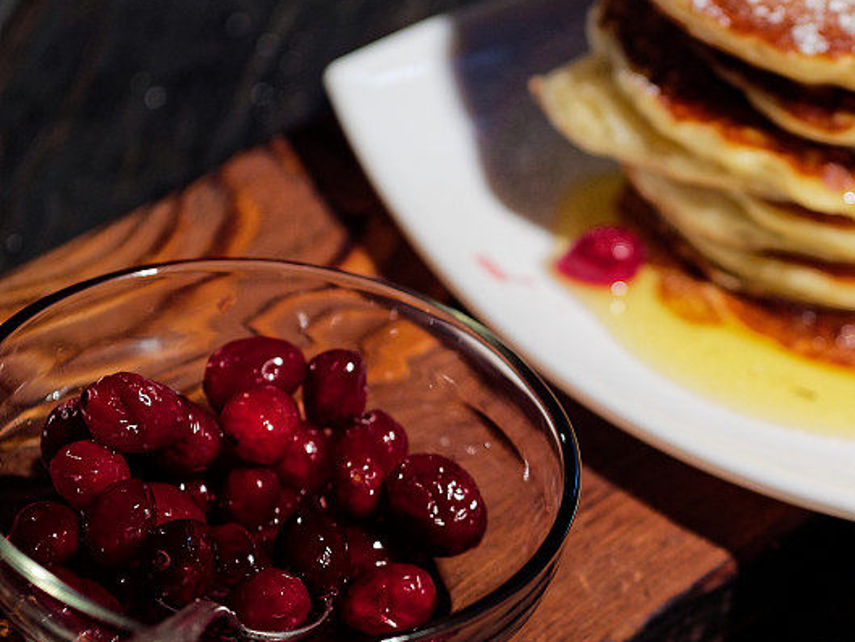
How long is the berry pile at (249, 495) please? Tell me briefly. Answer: Around 71 mm, longest side.
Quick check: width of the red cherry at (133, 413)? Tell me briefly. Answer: That'd be about 17 mm.
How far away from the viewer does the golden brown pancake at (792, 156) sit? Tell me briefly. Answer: The depth is 433 mm.
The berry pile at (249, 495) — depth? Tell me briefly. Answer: About 350 mm.
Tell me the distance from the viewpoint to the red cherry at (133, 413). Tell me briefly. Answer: Its depth is about 342 mm.
